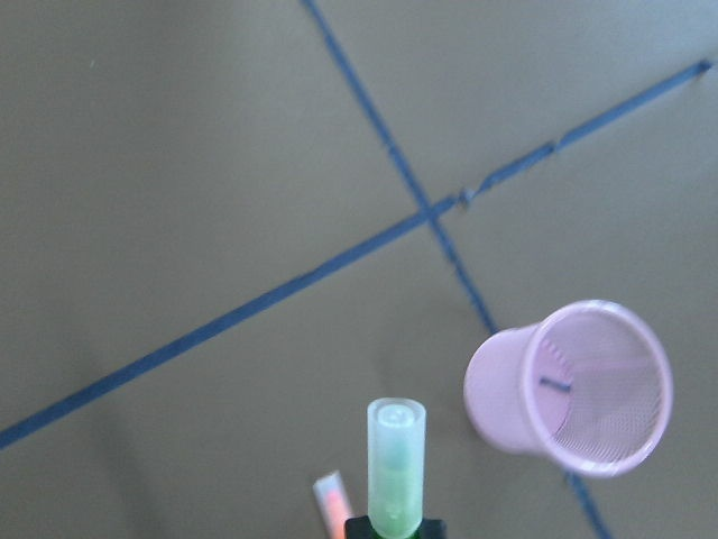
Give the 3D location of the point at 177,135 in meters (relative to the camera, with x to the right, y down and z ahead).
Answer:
(-0.126, -0.095, 0.362)

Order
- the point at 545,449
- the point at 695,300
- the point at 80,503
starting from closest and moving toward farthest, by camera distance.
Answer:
the point at 545,449 < the point at 80,503 < the point at 695,300

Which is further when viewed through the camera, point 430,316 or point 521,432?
point 430,316

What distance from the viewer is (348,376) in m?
0.353

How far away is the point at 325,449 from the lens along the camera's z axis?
0.343 meters

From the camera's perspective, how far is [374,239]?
37.1cm

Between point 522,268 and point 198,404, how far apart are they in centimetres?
24.6

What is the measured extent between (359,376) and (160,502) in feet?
0.478

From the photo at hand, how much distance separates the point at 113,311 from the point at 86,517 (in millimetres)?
125

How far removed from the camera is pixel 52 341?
328 mm

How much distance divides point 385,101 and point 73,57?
0.722 ft

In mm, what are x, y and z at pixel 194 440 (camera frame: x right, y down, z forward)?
(-105, 107, 331)

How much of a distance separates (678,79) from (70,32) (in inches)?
18.72

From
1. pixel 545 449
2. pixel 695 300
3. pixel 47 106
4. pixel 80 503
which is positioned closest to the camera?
pixel 545 449

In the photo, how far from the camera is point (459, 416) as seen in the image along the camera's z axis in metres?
0.361

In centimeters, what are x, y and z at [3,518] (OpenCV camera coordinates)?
(-21.1, 14.6, 30.7)

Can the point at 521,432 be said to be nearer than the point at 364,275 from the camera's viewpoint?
Yes

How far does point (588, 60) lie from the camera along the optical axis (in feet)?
1.397

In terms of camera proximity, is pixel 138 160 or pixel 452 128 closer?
pixel 138 160

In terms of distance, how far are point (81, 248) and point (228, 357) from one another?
0.390 ft

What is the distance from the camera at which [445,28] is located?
409 mm

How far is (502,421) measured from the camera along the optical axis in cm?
32.4

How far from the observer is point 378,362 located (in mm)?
358
